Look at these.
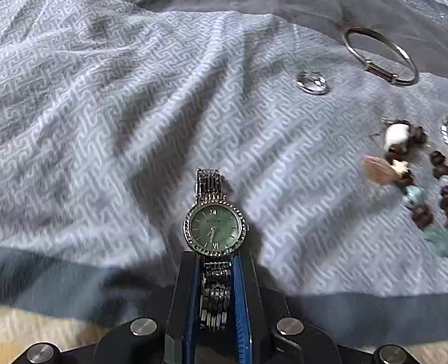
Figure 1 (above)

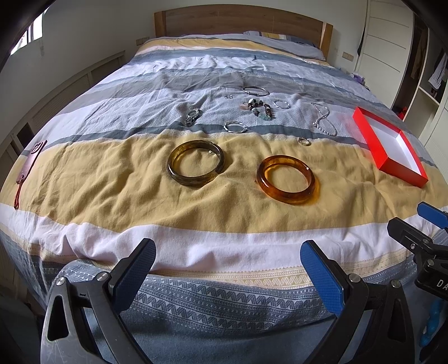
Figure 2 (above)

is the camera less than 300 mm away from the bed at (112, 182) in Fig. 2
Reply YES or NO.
YES

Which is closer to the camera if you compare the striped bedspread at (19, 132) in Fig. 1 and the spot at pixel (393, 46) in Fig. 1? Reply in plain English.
Of the striped bedspread at (19, 132) in Fig. 1 and the spot at pixel (393, 46) in Fig. 1, the one in front from the camera's view is the striped bedspread at (19, 132) in Fig. 1.

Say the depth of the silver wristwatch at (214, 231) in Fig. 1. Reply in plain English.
The silver wristwatch at (214, 231) in Fig. 1 sits 122 mm from the camera.

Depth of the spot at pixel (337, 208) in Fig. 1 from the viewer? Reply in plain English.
The camera is separated from the spot at pixel (337, 208) in Fig. 1 by 142 mm.

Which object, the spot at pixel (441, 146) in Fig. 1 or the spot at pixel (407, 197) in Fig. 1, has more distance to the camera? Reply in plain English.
Between the spot at pixel (441, 146) in Fig. 1 and the spot at pixel (407, 197) in Fig. 1, the more distant from the lens is the spot at pixel (441, 146) in Fig. 1.

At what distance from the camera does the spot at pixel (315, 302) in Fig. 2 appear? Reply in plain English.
The distance between the camera and the spot at pixel (315, 302) in Fig. 2 comes out to 106 mm.

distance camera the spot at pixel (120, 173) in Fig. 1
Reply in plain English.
The spot at pixel (120, 173) in Fig. 1 lies at roughly 127 mm from the camera.

